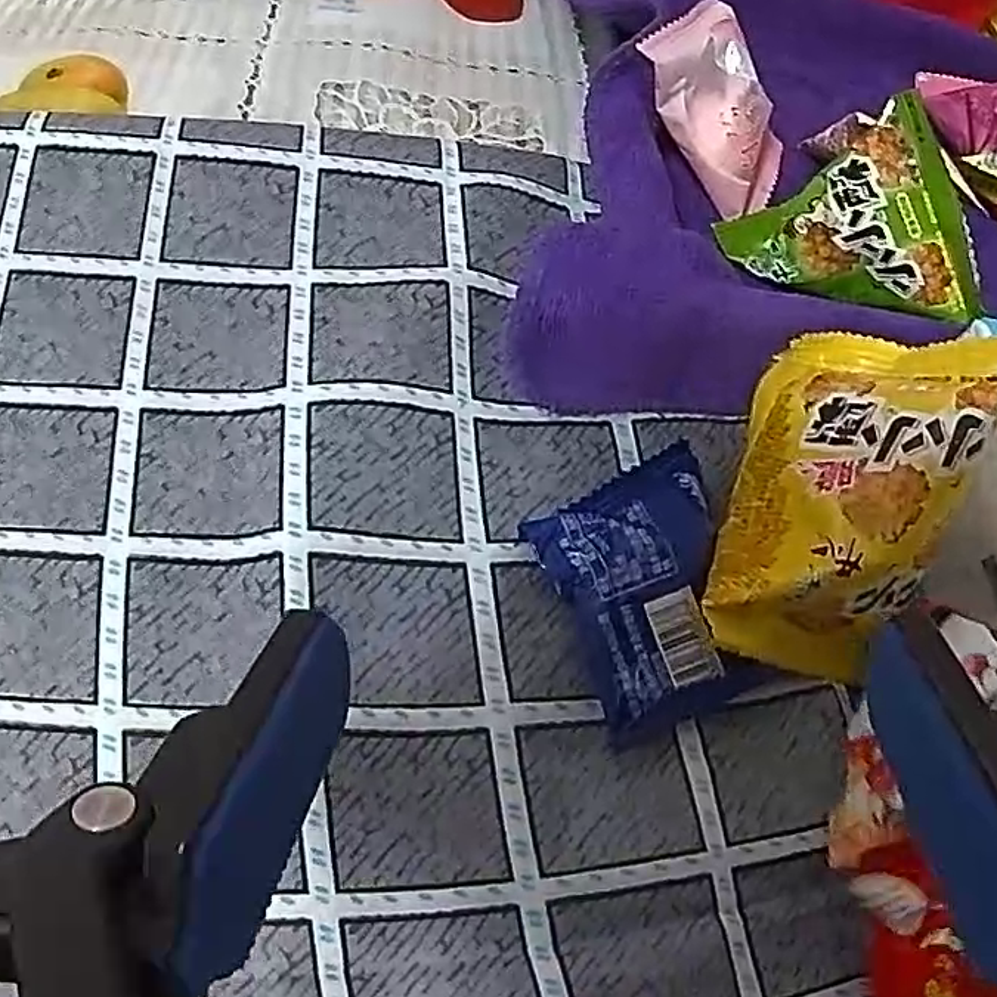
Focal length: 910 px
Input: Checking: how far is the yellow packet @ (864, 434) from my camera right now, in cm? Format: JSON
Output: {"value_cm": 19.2}
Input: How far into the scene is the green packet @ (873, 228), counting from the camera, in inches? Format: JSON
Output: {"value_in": 10.1}
